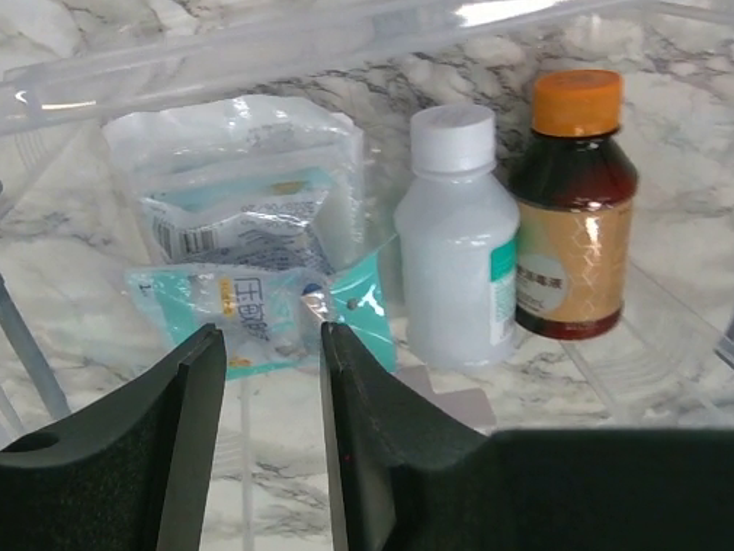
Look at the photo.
The straight-line distance between the gripper tips and the teal plastic packet at (266, 313) is 1.9 in.
Measured along the approach axis, the fingertips are short of the small bottle at (457, 218) by 2.3 in.
